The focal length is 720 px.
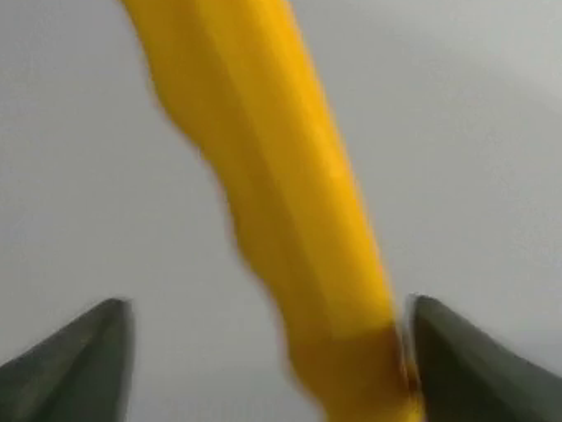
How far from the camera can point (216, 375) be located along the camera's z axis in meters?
0.64

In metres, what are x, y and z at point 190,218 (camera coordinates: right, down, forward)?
(-0.074, 0.006, 0.582)

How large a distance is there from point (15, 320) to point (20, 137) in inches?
6.31

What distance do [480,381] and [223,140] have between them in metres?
0.05

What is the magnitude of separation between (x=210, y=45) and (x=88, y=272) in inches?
20.23

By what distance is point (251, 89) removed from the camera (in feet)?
0.34

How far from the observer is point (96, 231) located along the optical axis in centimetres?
57.6

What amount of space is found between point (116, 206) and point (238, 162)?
18.91 inches

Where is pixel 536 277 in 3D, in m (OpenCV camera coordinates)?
(0.233, 0.061, 0.652)

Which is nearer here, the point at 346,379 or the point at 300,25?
the point at 346,379

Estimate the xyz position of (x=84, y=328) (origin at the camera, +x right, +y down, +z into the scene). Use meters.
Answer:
(-0.034, 0.020, 0.122)

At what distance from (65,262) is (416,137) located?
12.06 inches

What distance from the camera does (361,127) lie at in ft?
1.90

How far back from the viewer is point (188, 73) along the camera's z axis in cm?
10.4

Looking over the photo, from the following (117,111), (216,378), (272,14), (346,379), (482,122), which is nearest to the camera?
(272,14)

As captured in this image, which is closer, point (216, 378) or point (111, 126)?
point (111, 126)

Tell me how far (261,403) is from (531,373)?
0.58 m

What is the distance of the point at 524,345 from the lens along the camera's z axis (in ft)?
2.22

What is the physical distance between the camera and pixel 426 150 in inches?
23.43

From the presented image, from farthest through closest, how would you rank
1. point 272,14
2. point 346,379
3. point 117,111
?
point 117,111, point 346,379, point 272,14

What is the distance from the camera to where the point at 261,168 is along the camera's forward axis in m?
0.11

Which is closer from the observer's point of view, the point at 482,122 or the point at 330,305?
the point at 330,305

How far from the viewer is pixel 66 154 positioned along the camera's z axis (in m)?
0.55
